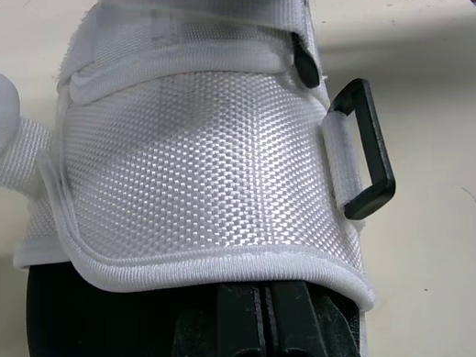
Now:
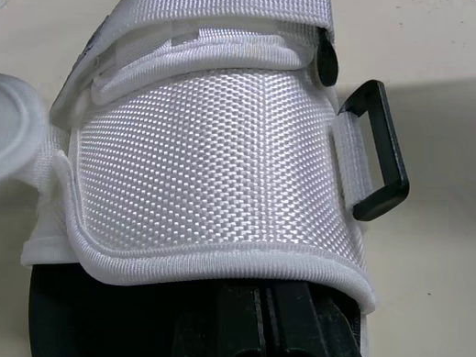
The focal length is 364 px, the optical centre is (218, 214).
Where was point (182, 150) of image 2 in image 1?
[171, 155]
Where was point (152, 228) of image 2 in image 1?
[146, 235]
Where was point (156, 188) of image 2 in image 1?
[147, 194]
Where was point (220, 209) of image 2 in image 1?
[211, 214]
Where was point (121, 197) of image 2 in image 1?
[113, 203]
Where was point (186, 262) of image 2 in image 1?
[178, 270]
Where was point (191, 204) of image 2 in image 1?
[182, 210]
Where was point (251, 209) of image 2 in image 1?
[242, 213]
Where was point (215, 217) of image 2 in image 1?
[206, 222]
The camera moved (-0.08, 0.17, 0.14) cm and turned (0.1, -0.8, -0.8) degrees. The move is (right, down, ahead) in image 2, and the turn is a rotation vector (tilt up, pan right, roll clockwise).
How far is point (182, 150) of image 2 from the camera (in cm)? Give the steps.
Same point in image 1: (171, 155)
Lens distortion: small
Without the rotation = (171, 155) rotated by (-0.1, 0.8, 0.8) degrees = (177, 155)
Shift in x = 177 - 182 = -5 px, too small to triangulate
Depth: about 8.7 cm
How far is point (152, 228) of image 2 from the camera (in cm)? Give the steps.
Same point in image 1: (146, 235)
Lens distortion: small
Without the rotation = (146, 235) rotated by (-0.1, 0.8, 0.8) degrees = (151, 235)
Shift in y = 235 - 228 = 7 px, too small to triangulate
Depth: about 7.9 cm
